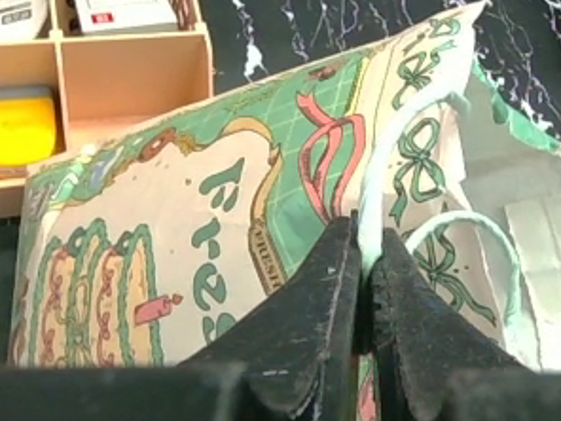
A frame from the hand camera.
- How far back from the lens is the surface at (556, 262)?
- around 34.8 cm
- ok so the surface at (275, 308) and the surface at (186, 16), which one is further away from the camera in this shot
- the surface at (186, 16)
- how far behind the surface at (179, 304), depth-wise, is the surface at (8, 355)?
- around 18.8 cm
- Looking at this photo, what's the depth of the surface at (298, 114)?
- around 23.2 cm
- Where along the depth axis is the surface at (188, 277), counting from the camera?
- around 24.0 cm
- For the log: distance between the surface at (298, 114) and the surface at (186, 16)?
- around 25.9 cm
